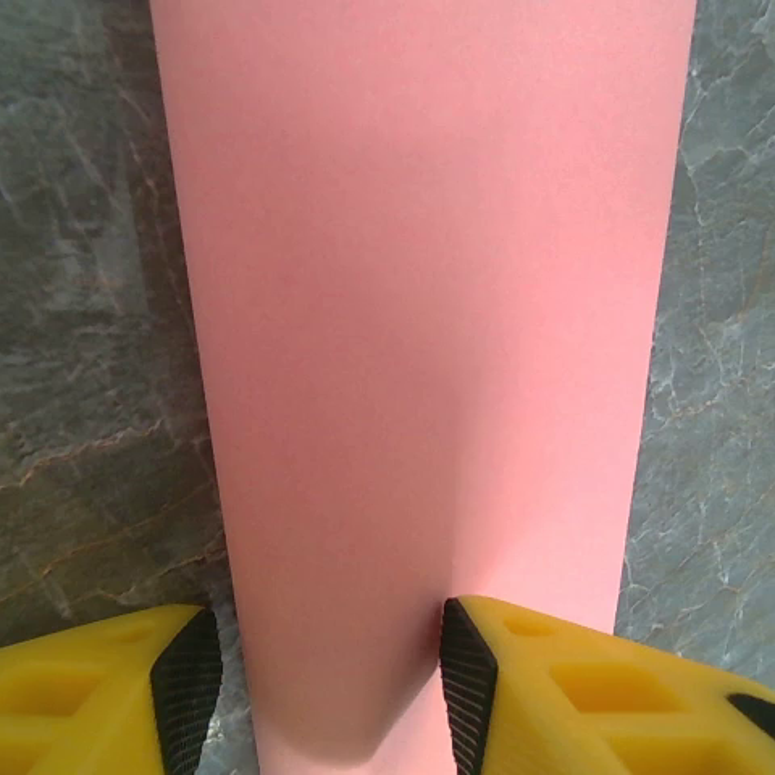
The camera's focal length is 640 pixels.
the matte pink sheet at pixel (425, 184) left-right relation to gripper: right
fingertips to the matte pink sheet along approach axis: 0.5 in
